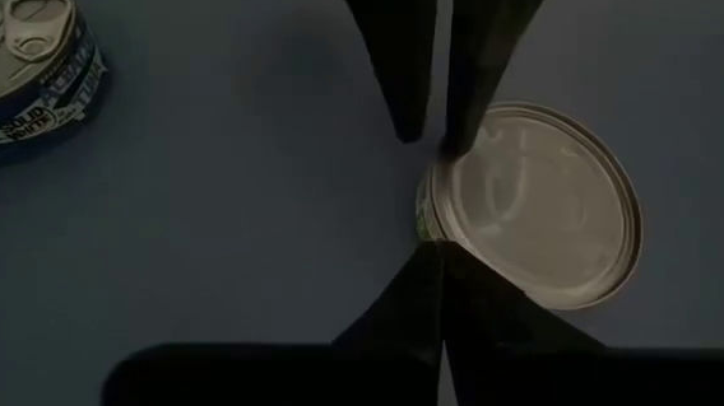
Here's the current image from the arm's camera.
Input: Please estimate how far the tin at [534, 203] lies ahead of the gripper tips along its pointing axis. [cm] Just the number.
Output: 5.4
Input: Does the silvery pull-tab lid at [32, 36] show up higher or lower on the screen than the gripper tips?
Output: higher
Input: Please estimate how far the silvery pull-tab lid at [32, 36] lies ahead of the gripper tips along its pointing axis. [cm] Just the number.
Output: 5.9
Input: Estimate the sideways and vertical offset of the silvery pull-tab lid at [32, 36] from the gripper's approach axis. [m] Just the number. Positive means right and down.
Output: -0.140, -0.054
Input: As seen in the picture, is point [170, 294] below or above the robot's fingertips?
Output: below
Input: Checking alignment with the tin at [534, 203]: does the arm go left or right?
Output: right
